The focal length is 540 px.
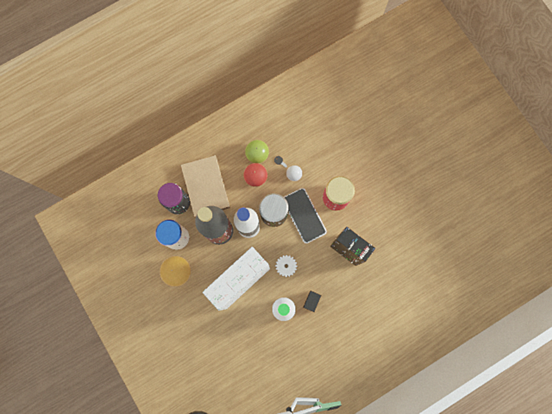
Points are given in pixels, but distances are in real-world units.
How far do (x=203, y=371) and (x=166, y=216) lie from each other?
42.5 cm

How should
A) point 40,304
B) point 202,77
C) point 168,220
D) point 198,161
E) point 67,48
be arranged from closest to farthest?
point 67,48
point 168,220
point 198,161
point 202,77
point 40,304

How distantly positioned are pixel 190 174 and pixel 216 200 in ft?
0.33

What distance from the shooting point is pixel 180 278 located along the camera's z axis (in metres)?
1.39

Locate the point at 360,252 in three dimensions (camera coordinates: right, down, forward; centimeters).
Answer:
(20.3, 10.8, 128.9)

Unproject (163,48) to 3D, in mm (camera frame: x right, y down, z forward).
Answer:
(-287, -403, 1377)

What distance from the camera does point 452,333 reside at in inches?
56.16

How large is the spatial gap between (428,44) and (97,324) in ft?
3.97

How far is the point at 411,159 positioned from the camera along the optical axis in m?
1.51

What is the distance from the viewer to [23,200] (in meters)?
2.17

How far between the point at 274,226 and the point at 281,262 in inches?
3.89

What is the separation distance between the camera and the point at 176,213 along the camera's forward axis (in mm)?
1458

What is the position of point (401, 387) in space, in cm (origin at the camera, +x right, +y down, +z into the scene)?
(31.9, 45.9, 137.2)

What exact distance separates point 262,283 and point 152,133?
69.5cm

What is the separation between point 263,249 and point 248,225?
0.570 feet

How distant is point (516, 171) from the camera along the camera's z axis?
1.50 metres

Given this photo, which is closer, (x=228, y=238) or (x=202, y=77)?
(x=228, y=238)

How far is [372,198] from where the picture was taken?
1.49m

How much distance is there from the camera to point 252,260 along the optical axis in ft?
4.15

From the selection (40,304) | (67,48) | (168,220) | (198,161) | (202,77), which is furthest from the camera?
(40,304)

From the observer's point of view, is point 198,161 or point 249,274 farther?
point 198,161

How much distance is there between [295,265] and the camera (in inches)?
56.97
